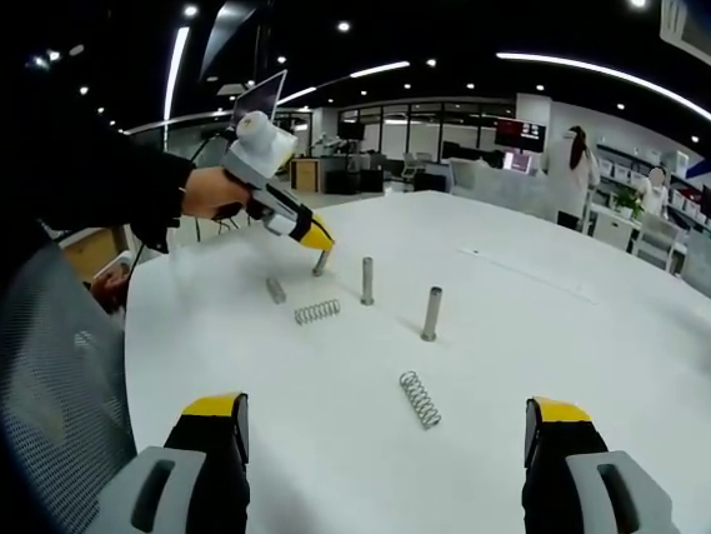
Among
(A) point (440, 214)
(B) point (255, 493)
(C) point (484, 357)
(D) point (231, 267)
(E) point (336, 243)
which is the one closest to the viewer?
(B) point (255, 493)

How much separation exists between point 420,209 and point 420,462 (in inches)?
29.59

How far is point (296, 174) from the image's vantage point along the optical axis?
5189mm

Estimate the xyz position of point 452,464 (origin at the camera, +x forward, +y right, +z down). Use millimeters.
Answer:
(135, 64, 135)

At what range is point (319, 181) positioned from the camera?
16.174 ft

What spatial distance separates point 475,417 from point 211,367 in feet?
0.805

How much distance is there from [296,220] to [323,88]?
6.703 meters

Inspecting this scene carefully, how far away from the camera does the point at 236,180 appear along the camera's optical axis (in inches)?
10.79

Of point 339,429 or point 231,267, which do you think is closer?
point 339,429

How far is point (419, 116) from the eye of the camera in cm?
554.2

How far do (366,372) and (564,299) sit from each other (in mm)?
336

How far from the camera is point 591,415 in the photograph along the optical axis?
13.9cm

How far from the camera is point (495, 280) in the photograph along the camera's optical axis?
37.6 centimetres

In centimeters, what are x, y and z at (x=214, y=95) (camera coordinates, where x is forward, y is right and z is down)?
(440.4, -325.0, -385.8)

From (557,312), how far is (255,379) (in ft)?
1.274

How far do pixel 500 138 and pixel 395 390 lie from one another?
343.3 cm

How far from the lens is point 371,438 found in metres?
0.162

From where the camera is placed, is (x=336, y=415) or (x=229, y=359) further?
(x=229, y=359)

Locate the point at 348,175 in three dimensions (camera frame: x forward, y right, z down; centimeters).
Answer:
(491.0, -16.7, -176.0)

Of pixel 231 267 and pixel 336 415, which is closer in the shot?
pixel 336 415

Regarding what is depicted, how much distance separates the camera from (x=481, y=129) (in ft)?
16.098

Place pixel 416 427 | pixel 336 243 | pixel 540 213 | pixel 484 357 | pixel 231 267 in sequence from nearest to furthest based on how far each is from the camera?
pixel 416 427 → pixel 484 357 → pixel 231 267 → pixel 336 243 → pixel 540 213

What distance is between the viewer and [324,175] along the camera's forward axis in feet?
16.117
